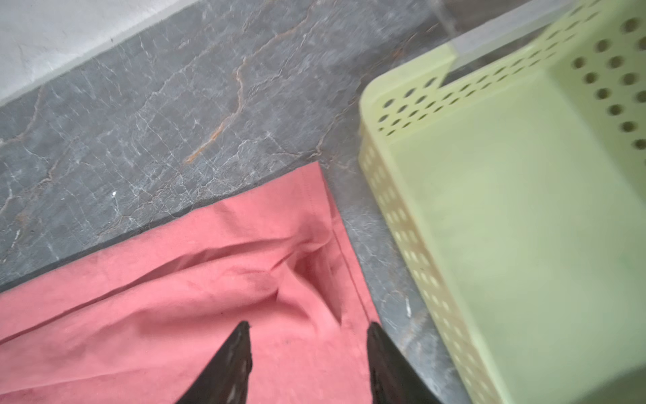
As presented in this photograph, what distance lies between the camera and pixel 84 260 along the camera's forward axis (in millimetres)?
216

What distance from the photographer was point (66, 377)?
20.9 cm

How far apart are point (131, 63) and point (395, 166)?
313 mm

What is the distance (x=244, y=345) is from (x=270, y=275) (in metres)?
0.13

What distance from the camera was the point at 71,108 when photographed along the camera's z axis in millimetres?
257

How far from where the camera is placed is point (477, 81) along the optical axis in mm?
176

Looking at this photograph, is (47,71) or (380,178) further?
(47,71)

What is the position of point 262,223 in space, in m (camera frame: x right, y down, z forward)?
(-0.043, 0.018, 0.212)

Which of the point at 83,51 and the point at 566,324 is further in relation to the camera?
the point at 83,51

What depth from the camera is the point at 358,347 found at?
0.613ft

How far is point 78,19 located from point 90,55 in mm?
35

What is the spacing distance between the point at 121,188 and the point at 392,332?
290 mm

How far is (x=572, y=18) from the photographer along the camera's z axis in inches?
5.93

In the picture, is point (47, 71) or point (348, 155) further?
point (47, 71)

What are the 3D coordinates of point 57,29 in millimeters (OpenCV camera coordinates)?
(-286, -185, 258)

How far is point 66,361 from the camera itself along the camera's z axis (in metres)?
0.21

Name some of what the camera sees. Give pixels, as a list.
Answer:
- pale green basket (384, 195)

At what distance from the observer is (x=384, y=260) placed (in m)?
0.20
